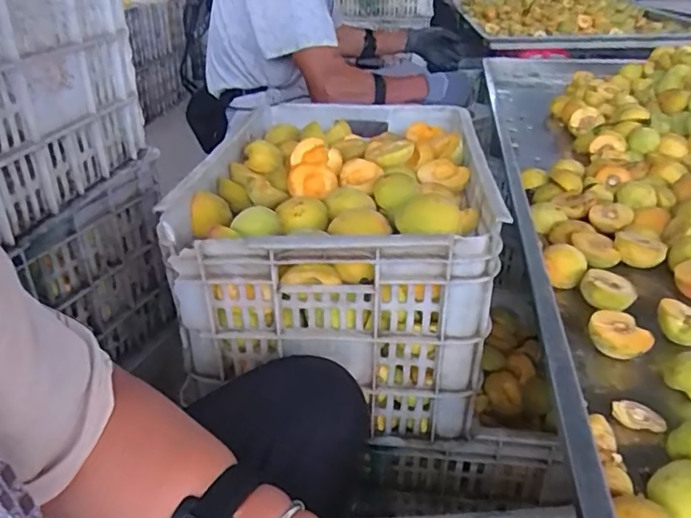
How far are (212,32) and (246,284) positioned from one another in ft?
2.57

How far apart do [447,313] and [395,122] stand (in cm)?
49.6

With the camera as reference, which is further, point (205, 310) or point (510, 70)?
point (510, 70)

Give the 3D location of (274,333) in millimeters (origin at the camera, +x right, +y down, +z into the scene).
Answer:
(-75, 78, 613)

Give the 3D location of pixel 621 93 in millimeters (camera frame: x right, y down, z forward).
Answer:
(634, -381, 1355)

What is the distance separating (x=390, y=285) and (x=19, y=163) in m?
0.36

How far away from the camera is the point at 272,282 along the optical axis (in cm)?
57.0

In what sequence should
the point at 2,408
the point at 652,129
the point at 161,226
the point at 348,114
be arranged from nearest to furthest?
1. the point at 2,408
2. the point at 161,226
3. the point at 348,114
4. the point at 652,129

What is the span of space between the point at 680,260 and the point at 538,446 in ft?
1.04

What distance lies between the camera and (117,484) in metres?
0.33

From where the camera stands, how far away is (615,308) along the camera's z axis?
0.68 metres

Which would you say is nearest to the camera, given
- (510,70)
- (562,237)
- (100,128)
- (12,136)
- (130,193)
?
(12,136)

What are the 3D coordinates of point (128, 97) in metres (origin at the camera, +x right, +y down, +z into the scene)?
(-0.257, -0.191, 0.690)

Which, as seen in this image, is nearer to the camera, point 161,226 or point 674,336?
point 161,226

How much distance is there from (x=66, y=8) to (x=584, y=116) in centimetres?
109.4

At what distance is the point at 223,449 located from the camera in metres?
0.37

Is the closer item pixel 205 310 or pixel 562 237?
pixel 205 310

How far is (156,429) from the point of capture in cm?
36.0

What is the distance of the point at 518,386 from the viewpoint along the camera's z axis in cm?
85.4

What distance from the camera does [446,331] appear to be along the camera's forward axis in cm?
61.0

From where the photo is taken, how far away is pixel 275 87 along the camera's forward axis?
123.3cm

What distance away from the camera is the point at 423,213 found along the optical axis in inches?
23.60

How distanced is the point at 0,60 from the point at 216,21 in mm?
751
